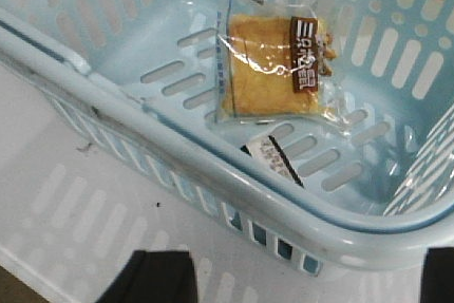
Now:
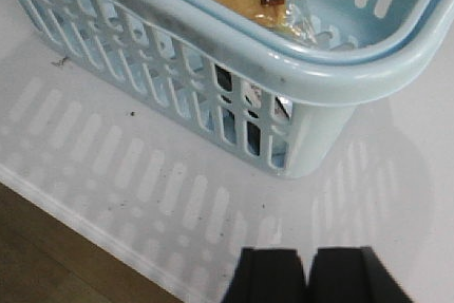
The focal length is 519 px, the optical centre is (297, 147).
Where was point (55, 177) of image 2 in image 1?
[77, 277]
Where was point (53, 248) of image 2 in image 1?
hidden
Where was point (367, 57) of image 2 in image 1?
[418, 223]
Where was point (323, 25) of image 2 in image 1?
[357, 103]
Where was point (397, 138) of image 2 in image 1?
hidden
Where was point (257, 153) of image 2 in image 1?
[287, 258]
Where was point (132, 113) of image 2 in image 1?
[157, 204]
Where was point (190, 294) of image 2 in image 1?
out of view
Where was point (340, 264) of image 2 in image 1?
on the gripper
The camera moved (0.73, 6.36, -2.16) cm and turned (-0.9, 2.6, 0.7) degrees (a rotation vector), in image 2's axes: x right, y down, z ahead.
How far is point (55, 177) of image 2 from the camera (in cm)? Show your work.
Same point in image 1: (77, 277)
Lens distortion: small
Without the rotation = (77, 277) rotated by (0.9, -2.6, -0.7) degrees = (51, 274)
Shift in y = 274 - 177 = 97 px
Pixels from centre = 274 - 147 = 127 px
Depth = (focal length * move down - pixels from centre * move ahead) / shift = (519 * 6.36 - 127 * (-2.16)) / 97 = (3300.84 - (-274.32)) / 97 = 3575.16 / 97 = 36.9 cm
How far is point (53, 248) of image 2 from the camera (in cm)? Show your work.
Same point in image 1: hidden, so can't triangulate
Depth by eye ≈ 114.8 cm
